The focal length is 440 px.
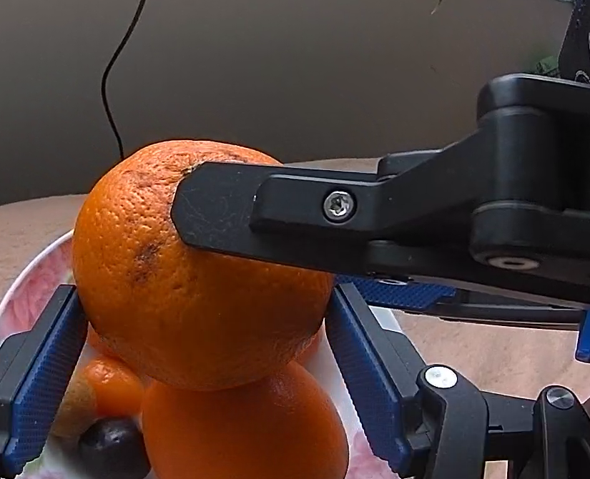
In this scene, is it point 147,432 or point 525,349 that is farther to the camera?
point 525,349

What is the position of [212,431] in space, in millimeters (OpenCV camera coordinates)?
(-22, 57, 120)

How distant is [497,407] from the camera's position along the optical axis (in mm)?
77

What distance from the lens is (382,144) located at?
0.60m

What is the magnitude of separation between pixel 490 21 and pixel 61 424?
64.8cm

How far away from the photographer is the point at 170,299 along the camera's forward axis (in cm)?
9.2

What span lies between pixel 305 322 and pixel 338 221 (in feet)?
0.14

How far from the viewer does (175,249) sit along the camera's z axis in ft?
0.30

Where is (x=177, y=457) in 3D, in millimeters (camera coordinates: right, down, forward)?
(-33, 69, 121)

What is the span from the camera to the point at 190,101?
0.38 meters

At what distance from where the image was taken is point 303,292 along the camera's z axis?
10.1 cm

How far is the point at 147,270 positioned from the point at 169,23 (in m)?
0.29

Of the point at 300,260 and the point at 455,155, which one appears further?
the point at 300,260

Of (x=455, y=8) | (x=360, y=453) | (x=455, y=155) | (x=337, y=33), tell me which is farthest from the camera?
(x=455, y=8)

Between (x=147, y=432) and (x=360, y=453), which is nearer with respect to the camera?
(x=147, y=432)

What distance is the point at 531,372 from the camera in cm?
25.1

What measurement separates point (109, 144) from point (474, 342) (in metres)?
0.34

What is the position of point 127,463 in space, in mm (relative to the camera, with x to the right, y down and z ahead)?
(-54, 82, 134)

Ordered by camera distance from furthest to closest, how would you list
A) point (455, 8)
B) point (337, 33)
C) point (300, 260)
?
point (455, 8), point (337, 33), point (300, 260)

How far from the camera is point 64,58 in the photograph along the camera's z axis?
287 millimetres

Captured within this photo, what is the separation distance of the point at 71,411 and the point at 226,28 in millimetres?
325

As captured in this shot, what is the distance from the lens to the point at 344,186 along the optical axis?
0.07 meters

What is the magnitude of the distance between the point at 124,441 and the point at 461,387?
0.370 feet
